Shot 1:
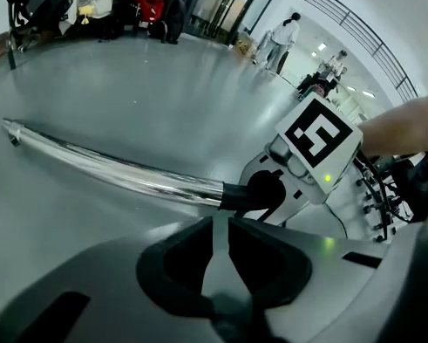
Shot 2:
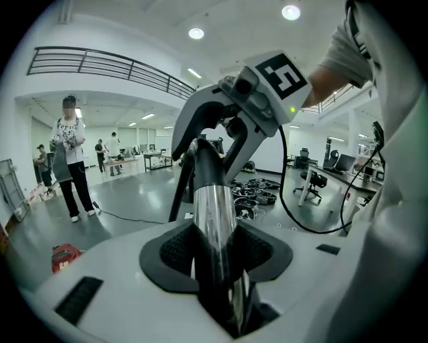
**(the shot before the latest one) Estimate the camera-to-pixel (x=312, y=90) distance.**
168.9 cm.

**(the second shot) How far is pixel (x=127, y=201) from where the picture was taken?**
138.2 cm.

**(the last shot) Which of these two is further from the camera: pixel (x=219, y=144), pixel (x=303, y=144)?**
Pixel (x=303, y=144).

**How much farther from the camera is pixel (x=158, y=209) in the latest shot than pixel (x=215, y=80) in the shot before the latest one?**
68.7 cm.

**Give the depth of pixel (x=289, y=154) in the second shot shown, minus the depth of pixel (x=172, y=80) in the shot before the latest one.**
463.6 cm.

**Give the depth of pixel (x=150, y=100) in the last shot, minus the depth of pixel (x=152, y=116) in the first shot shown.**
231.3 cm.

